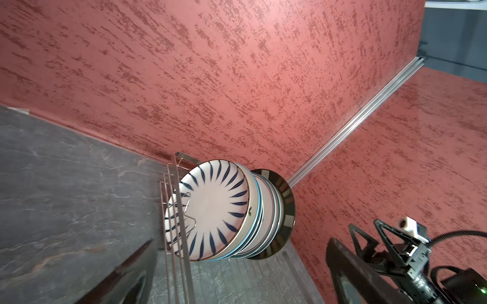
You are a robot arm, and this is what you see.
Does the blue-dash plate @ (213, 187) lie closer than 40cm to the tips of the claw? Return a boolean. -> true
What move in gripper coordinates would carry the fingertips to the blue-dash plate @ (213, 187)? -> left: 5.9cm; down: 15.7cm; forward: 25.4cm
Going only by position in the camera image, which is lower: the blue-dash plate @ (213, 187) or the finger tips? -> the finger tips
